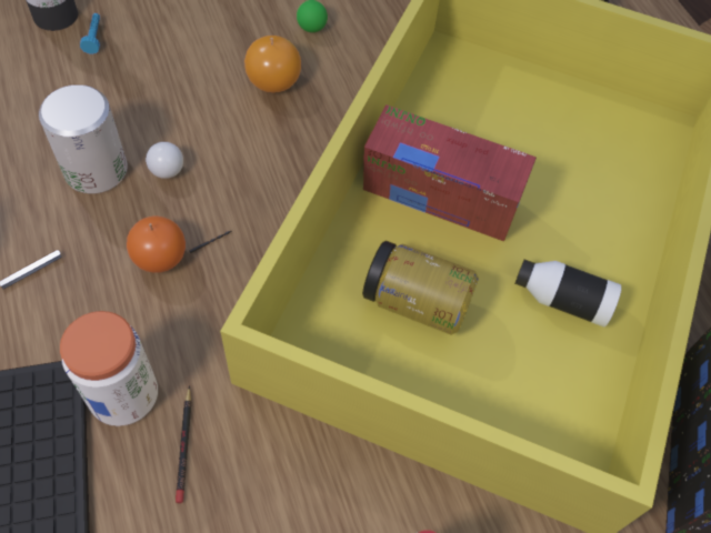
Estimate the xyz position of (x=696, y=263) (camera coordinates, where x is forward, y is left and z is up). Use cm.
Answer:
(78.4, -33.9, 0.3)

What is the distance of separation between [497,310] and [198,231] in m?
0.35

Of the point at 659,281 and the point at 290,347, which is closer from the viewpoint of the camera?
the point at 290,347

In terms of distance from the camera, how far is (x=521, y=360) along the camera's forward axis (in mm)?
848

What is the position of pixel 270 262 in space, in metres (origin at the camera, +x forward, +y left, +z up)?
(0.759, 0.081, 0.004)

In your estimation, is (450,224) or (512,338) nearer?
(512,338)

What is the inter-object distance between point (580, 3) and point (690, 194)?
0.914 feet

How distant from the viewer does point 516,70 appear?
1.08 meters

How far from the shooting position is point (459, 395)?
2.700 feet

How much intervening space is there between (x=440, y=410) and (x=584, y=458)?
20.1 centimetres

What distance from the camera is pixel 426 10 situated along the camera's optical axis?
1003 mm

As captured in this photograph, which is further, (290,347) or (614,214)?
(614,214)

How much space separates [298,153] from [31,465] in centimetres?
46.7

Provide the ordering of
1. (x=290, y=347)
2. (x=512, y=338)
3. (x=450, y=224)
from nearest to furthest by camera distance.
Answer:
1. (x=290, y=347)
2. (x=512, y=338)
3. (x=450, y=224)

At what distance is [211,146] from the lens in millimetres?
984

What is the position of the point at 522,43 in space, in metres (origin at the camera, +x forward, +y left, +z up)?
(1.066, -0.226, 0.301)

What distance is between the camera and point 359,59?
1076mm

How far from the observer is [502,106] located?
104.0 centimetres

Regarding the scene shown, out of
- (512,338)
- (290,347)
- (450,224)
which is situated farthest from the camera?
(450,224)

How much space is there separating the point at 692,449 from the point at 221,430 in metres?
0.46

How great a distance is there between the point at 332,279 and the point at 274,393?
0.518 feet

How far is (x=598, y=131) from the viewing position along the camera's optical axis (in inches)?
40.38

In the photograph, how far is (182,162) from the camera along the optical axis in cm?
94.1
